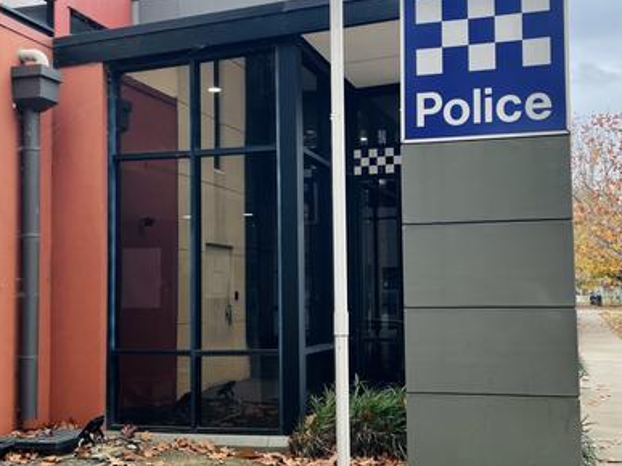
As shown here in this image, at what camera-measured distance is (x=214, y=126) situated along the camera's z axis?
8.59 m

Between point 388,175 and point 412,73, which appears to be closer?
point 412,73

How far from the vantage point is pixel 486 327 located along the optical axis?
5.79m

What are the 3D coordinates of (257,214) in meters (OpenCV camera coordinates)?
(-0.56, -0.20, 8.40)

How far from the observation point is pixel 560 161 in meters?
5.70

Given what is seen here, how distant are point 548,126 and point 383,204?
4690 millimetres

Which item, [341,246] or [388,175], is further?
[388,175]

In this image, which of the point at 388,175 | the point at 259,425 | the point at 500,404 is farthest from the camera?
the point at 388,175

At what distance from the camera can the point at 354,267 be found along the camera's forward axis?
33.2 ft

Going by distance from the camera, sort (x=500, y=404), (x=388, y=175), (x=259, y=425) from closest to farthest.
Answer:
(x=500, y=404) < (x=259, y=425) < (x=388, y=175)

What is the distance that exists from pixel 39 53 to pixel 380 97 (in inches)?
166

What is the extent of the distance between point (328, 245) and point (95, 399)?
315cm

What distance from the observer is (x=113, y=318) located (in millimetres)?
8666

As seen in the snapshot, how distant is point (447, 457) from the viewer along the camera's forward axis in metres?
5.77

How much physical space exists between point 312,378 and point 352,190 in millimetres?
2851

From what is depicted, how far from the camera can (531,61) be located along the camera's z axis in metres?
5.72

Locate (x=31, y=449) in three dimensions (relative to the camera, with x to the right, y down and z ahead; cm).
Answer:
(-264, 205, 757)

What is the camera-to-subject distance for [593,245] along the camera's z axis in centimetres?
2780

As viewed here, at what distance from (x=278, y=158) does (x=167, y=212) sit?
4.60 ft

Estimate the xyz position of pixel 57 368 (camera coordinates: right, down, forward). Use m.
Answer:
(-2.76, 1.48, 8.68)

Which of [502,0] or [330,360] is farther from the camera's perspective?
[330,360]

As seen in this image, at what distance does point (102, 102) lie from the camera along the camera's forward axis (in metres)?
8.80

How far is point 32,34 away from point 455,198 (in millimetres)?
5382
